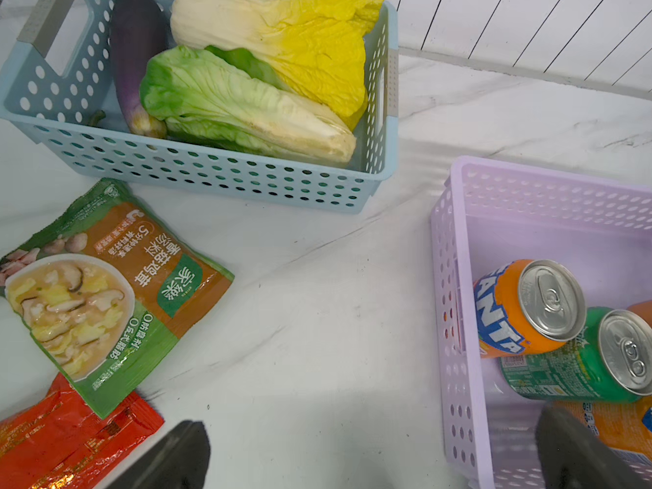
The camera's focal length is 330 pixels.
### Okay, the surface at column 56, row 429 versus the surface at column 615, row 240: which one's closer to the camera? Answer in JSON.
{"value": "surface at column 56, row 429"}

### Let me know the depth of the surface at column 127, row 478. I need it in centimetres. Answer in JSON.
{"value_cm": 7}

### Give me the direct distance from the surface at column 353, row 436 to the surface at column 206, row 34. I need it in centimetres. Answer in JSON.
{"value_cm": 35}

